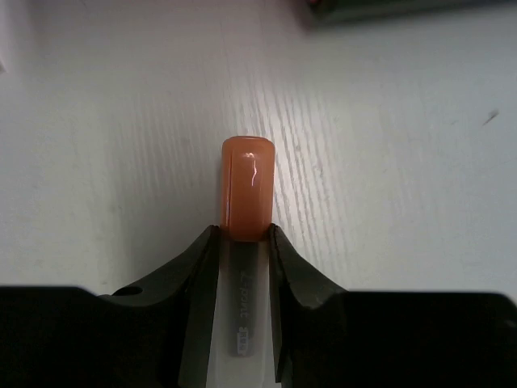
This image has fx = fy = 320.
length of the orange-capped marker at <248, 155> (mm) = 49
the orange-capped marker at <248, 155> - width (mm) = 24
